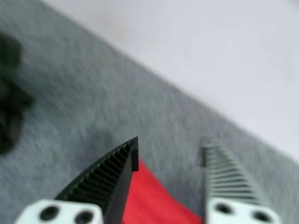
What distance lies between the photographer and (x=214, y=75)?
32.8 centimetres

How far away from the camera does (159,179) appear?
11.04 inches

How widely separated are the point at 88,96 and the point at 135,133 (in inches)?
3.35

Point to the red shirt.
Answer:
[149,200]

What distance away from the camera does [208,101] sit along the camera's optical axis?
0.369m

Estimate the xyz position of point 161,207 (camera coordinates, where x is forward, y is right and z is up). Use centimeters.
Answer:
(25.0, 1.4, -11.3)

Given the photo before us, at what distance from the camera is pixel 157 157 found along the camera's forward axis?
294mm

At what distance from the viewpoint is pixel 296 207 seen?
0.350m

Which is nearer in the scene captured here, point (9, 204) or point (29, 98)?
point (9, 204)

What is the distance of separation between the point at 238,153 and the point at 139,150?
17.9cm

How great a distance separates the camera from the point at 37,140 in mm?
245

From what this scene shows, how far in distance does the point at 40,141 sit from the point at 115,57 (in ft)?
0.594

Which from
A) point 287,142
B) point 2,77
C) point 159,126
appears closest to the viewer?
point 2,77

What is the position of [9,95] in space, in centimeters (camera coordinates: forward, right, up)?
(23.8, -15.8, 1.9)

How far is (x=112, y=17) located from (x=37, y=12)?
4.77 inches

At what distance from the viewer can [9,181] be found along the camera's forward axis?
0.216m

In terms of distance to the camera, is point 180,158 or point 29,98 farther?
point 180,158

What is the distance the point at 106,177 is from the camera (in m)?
0.096
